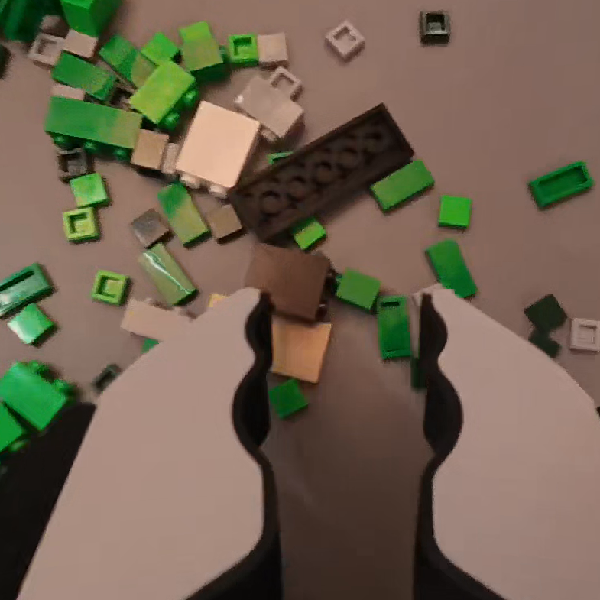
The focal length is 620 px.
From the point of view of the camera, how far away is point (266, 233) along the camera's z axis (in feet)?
0.517

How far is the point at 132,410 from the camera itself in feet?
0.309

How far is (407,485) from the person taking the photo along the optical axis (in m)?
0.154

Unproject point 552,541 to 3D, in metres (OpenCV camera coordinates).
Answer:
(0.030, 0.029, 0.069)

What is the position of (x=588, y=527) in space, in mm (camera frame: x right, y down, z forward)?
(35, 28, 70)

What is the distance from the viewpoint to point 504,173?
167mm

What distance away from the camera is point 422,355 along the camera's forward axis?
0.123 meters

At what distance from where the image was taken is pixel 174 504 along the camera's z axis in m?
0.077

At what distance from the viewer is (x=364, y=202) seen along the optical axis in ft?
0.549

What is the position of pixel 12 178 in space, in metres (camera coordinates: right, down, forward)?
(-0.075, -0.031, 0.173)

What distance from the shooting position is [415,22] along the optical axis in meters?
0.176

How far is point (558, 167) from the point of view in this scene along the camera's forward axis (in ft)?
0.547
